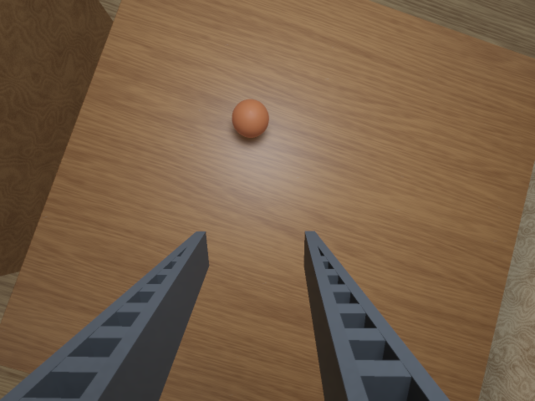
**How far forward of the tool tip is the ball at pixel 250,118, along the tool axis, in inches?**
About 11.8 inches along the axis.

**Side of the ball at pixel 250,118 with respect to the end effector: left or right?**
Confirmed: left.

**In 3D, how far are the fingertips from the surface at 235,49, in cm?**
43.1 centimeters away.

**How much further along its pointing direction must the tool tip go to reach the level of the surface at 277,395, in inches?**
7.6 inches more.

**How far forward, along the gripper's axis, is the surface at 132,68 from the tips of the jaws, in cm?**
37.2 centimeters forward.

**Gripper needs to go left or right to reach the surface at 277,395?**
It's right for the surface at 277,395.

